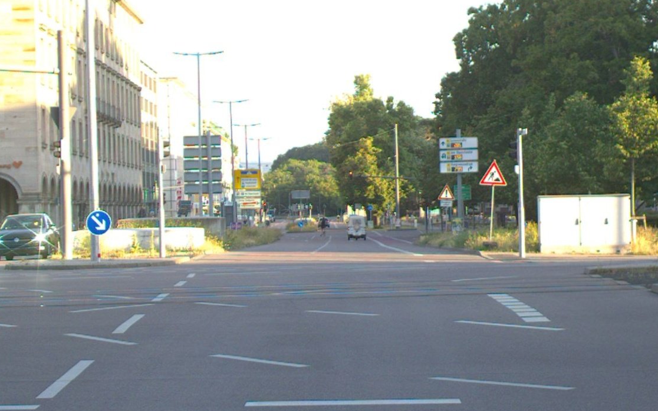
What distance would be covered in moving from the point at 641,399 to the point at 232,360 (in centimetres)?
462

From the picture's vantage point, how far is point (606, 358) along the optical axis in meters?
16.9

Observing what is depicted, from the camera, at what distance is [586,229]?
60.4 m

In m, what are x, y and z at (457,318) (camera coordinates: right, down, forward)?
(1.36, 1.19, 21.52)

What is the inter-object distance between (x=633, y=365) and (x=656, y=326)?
337 cm

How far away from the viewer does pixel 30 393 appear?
1499cm

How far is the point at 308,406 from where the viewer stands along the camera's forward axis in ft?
44.9

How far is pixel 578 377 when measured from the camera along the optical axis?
15403 millimetres

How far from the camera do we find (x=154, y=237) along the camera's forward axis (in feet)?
193

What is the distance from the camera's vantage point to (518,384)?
15022 mm

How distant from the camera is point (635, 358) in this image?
16.8 metres

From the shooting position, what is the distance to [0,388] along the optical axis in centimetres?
1542

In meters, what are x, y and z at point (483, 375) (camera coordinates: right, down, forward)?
(1.19, 1.31, 15.57)

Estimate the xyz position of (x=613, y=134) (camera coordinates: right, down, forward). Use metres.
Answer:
(10.30, -2.55, 73.10)
